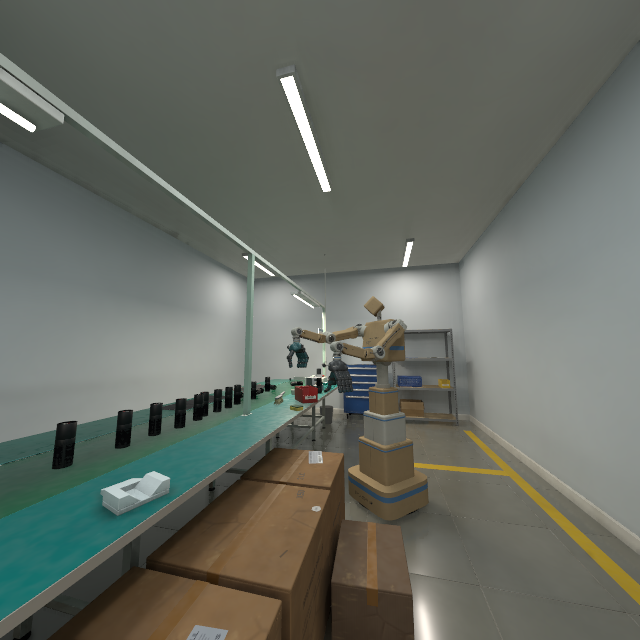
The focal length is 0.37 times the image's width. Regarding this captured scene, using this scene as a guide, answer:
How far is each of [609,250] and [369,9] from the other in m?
1.998

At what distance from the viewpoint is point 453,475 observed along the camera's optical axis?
2565mm

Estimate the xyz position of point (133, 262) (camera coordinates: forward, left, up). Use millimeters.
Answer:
(3240, 2298, 709)

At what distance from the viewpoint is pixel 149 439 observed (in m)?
1.359

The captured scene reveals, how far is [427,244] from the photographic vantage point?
4.185m

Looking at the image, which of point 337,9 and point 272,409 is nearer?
point 337,9

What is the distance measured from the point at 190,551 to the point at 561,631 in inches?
62.65

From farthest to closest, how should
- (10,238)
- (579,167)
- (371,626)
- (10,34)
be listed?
(10,238) → (579,167) → (10,34) → (371,626)

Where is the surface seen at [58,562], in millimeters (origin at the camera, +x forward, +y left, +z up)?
(555, 552, -512)

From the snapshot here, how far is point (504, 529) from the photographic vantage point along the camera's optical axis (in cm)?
177.8

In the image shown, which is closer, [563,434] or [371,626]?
[371,626]

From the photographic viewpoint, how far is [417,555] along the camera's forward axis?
5.092 ft

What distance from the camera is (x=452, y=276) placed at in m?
5.019

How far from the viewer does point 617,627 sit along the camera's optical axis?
1.142 meters

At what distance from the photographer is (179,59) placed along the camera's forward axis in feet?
5.060

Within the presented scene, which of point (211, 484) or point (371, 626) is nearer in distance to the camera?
point (371, 626)

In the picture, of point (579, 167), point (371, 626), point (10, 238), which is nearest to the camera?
point (371, 626)

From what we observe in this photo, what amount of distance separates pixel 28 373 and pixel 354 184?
3.424m

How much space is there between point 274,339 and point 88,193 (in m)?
3.738

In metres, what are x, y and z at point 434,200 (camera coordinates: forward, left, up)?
(2.979, -1.297, 1.354)

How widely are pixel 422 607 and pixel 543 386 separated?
7.044ft

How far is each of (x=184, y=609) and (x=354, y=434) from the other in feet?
11.170

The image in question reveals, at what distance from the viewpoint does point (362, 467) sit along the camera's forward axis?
2190 mm
